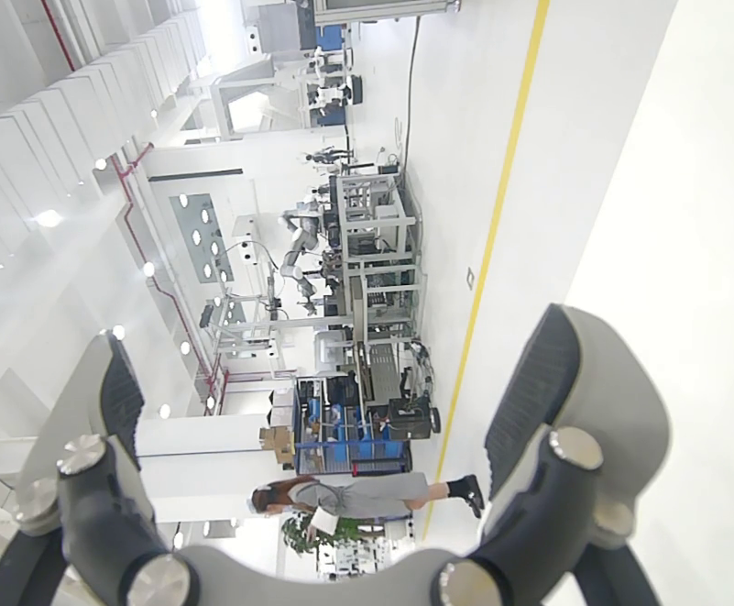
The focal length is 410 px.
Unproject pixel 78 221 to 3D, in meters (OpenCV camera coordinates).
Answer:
(-3.766, -1.061, 4.848)

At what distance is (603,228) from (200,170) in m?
7.34

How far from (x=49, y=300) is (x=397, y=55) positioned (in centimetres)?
472.1

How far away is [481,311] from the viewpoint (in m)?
2.77

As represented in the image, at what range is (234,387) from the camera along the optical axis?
7209 mm

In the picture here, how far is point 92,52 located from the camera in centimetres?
471.1

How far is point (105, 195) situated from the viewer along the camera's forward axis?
533.7 cm

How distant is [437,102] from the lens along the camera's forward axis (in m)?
3.37

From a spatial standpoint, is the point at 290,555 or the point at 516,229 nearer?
the point at 516,229

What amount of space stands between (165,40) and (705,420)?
7320mm

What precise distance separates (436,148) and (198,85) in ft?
17.22

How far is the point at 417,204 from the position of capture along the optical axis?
4.44m

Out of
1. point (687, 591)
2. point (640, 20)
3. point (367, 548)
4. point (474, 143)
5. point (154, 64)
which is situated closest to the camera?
point (687, 591)

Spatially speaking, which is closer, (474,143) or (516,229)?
(516,229)

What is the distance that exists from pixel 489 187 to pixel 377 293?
8.247ft

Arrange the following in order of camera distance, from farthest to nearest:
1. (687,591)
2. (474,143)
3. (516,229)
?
(474,143) > (516,229) > (687,591)

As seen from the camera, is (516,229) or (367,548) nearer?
(516,229)

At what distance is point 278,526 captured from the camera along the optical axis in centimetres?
712.0

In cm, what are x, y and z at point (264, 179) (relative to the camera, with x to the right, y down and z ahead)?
(-178.6, -210.3, 676.3)

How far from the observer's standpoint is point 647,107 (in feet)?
1.08

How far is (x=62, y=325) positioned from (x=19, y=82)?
2798 mm

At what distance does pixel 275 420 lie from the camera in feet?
20.32

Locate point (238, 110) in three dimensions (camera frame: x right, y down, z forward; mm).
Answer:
(-2228, -3290, 6718)
